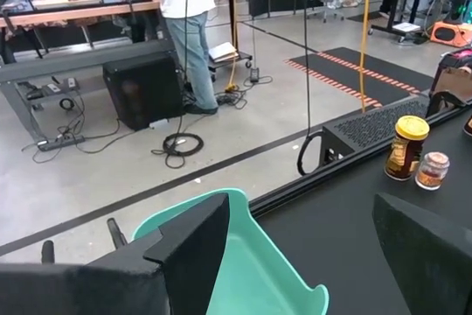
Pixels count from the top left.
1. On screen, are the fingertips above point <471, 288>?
Yes.
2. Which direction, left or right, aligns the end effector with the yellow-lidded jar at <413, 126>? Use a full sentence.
In this image, the yellow-lidded jar at <413, 126> sits on the gripper's right.
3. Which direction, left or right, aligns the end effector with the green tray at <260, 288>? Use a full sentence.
In this image, the green tray at <260, 288> sits on the gripper's left.
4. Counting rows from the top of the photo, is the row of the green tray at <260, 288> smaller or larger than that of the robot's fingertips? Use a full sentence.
The row number is larger for the green tray at <260, 288>.
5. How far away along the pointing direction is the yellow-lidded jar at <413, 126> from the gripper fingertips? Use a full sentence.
The fingertips would come level with the yellow-lidded jar at <413, 126> after a forward move of 35.1 cm.
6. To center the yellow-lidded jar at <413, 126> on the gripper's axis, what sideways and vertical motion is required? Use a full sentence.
In the gripper's frame, pointing the fingers straight at the yellow-lidded jar at <413, 126> calls for a shift of 21.2 cm right and 4.8 cm down.
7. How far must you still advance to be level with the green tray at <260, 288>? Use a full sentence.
The fingertips would come level with the green tray at <260, 288> after a forward move of 17.9 cm.
